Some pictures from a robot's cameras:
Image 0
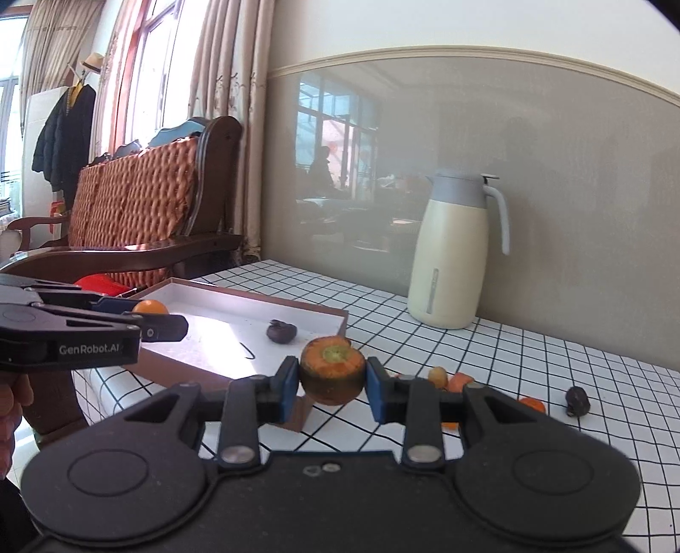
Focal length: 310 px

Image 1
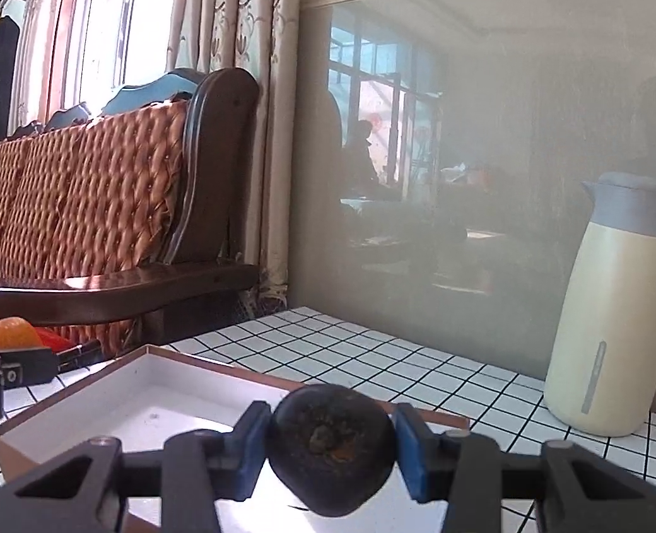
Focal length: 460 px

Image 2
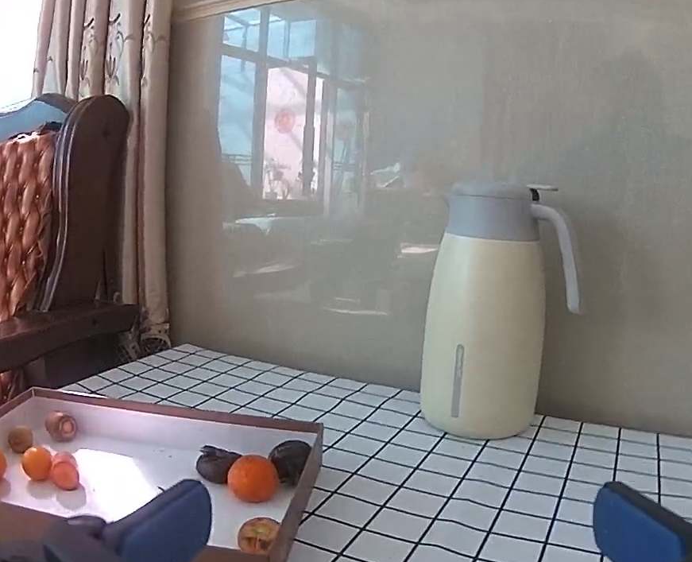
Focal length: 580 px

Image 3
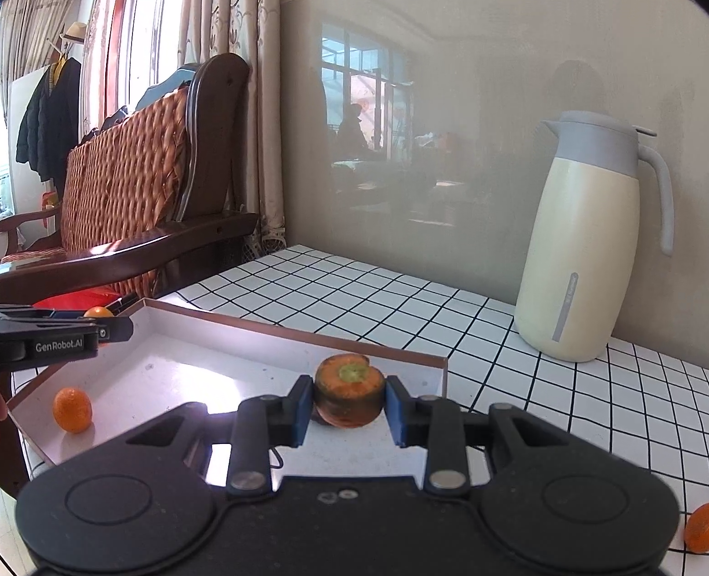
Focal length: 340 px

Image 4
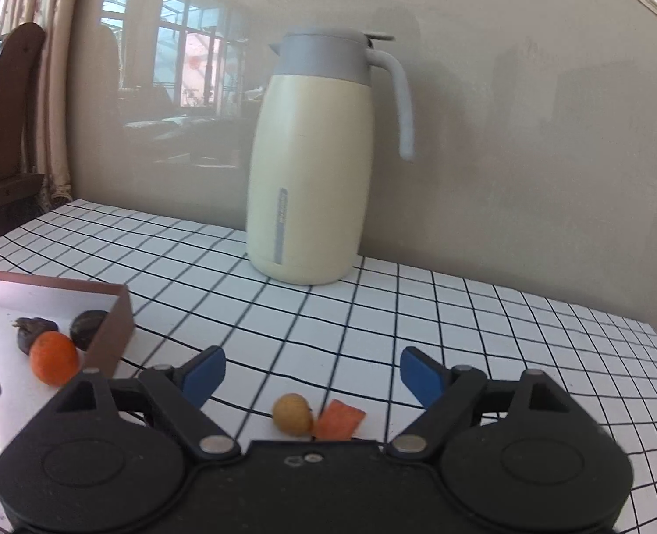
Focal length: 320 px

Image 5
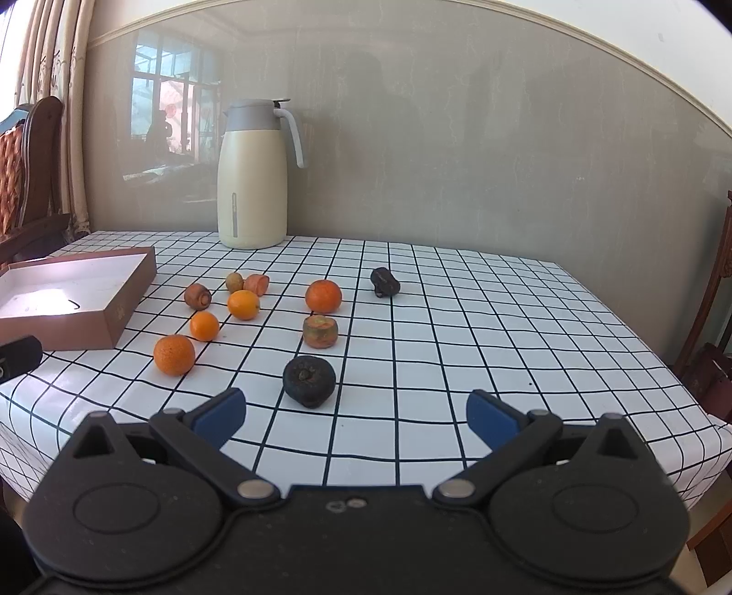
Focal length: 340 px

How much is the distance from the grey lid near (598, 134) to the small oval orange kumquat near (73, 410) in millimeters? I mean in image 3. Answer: 535 millimetres.
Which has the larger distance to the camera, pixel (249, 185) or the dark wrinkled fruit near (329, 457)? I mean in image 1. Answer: Pixel (249, 185).
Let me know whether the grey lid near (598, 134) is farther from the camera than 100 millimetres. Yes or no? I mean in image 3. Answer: Yes.
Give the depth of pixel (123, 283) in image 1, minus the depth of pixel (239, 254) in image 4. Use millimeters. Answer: 205 millimetres.
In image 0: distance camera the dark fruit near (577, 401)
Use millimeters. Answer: 281 millimetres.
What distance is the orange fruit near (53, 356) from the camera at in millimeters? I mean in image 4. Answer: 161 millimetres.
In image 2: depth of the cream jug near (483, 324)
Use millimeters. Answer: 590 millimetres.
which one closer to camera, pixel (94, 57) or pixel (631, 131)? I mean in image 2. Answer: Pixel (631, 131).
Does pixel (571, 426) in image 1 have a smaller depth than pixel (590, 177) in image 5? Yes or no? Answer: Yes.
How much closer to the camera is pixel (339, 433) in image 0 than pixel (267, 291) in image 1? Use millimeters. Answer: 540 millimetres.
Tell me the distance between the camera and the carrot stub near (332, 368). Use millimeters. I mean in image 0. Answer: 129 millimetres.
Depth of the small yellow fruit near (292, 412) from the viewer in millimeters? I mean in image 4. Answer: 183 millimetres.
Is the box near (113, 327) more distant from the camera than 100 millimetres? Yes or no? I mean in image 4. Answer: Yes.
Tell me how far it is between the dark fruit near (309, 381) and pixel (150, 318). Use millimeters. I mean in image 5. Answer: 239 millimetres.
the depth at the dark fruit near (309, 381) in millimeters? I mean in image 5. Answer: 257 millimetres.
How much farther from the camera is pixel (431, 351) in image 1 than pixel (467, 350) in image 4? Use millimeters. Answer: 345 millimetres.
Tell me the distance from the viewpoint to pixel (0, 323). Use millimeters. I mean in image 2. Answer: 753 millimetres.
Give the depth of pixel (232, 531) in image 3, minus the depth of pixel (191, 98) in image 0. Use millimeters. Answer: -801 millimetres.
